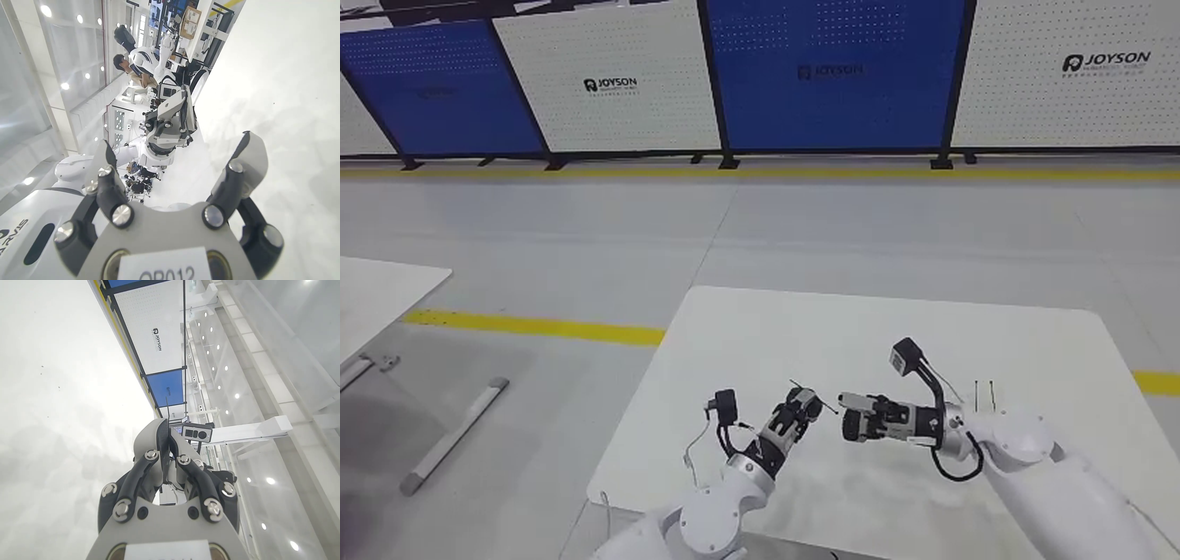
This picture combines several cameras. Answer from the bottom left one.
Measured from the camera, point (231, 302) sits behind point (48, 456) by 3.7 meters.
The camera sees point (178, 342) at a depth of 2.0 meters.
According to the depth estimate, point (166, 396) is 3.1 meters from the camera.
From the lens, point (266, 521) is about 3.1 meters away.
